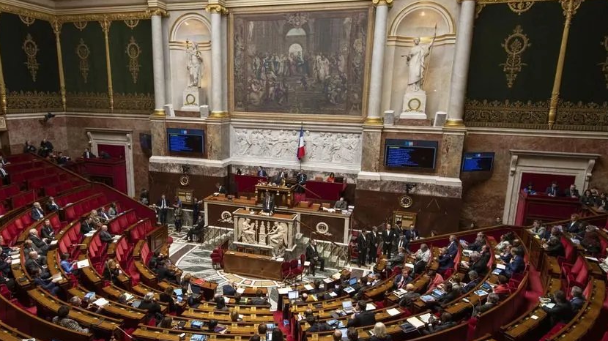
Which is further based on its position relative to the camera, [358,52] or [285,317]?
[358,52]

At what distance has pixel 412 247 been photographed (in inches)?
581

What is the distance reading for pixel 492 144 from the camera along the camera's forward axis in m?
17.1

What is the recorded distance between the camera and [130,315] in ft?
25.0

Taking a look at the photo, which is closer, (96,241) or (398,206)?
(96,241)

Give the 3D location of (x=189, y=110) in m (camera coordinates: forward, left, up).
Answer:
(19.31, 5.58, 2.91)

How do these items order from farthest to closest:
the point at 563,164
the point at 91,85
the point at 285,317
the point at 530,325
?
the point at 91,85
the point at 563,164
the point at 285,317
the point at 530,325

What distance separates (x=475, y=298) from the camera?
8.74 meters

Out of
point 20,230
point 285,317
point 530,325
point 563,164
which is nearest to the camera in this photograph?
point 530,325

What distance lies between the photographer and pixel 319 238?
1645 centimetres

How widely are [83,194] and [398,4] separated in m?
15.3

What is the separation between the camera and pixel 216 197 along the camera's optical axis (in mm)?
17613

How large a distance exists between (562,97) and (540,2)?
366 cm

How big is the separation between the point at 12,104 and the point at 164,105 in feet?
22.7

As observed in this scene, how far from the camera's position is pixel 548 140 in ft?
54.3

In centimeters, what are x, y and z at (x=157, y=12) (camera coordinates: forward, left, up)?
(1884, 695, 744)

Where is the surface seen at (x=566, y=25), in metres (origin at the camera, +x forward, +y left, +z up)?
(16.05, -9.64, 5.32)

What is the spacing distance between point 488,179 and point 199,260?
1213 cm

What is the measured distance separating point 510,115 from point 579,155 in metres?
2.82

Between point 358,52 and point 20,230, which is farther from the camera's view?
point 358,52

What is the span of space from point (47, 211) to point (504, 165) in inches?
689

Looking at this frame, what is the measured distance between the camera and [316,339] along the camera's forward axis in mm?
7067

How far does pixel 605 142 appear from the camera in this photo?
1610cm
